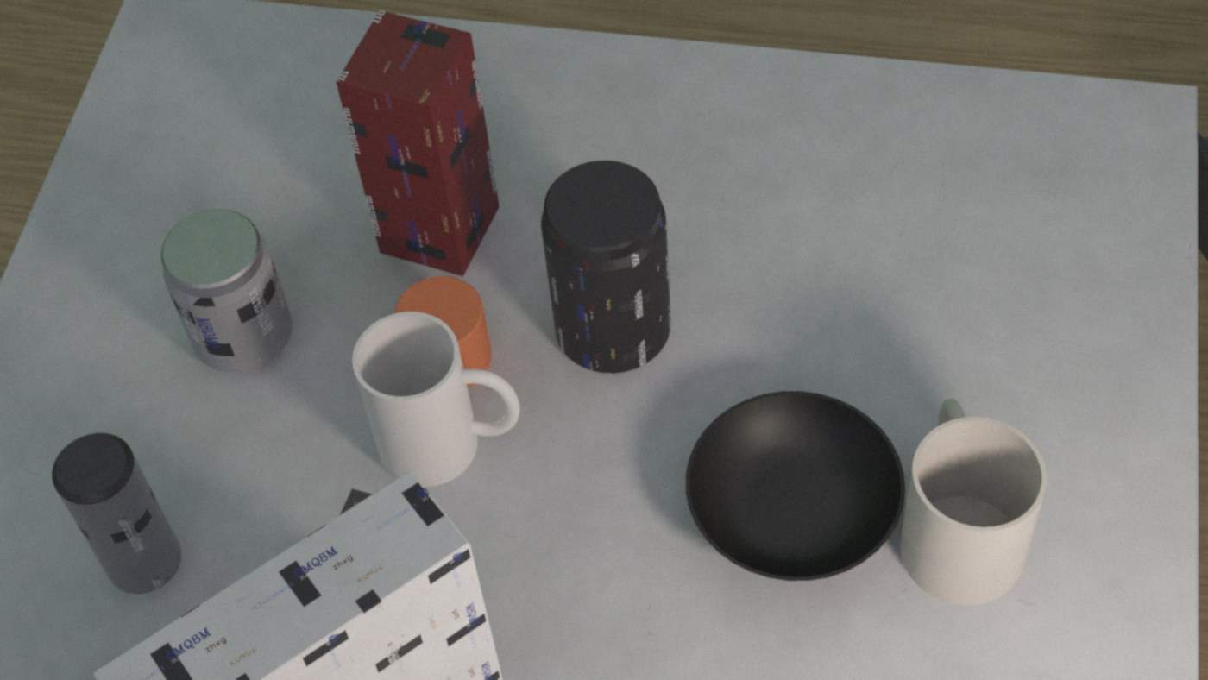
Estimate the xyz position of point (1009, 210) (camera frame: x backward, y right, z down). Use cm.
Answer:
(-143.4, 31.3, -10.0)

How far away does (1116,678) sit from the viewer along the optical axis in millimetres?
1212

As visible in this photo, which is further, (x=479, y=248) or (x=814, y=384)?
(x=479, y=248)

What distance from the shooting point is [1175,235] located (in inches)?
55.59

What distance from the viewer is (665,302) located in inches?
52.62

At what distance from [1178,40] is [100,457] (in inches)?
67.49

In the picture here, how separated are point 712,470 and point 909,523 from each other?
14.8cm

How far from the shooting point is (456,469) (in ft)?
4.331

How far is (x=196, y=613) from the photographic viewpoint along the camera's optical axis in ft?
3.025

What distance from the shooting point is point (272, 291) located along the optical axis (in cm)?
134.4

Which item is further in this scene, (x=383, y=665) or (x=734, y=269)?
(x=734, y=269)

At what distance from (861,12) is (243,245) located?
54.34 inches

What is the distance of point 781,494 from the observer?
1.299m

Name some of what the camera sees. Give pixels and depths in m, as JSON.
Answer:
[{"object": "jar", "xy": [607, 266], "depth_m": 1.258}, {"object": "box", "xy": [420, 141], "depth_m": 1.302}]

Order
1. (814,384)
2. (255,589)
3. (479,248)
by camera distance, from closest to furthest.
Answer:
(255,589)
(814,384)
(479,248)

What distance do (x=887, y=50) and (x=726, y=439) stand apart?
1.271 m

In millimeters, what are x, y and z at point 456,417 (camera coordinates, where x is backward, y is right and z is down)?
(-1275, -102, 53)

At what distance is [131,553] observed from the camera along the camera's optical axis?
4.063ft
